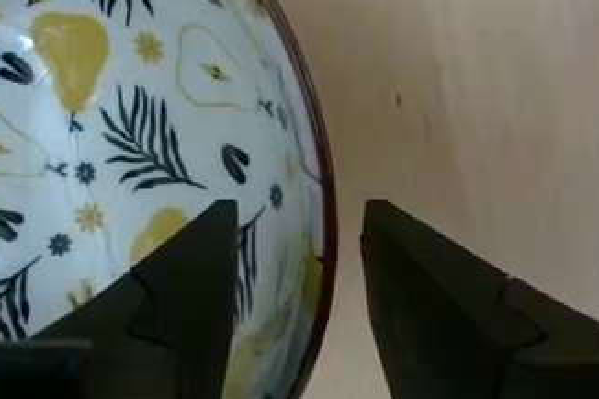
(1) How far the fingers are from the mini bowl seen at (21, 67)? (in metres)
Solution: roughly 0.081 metres
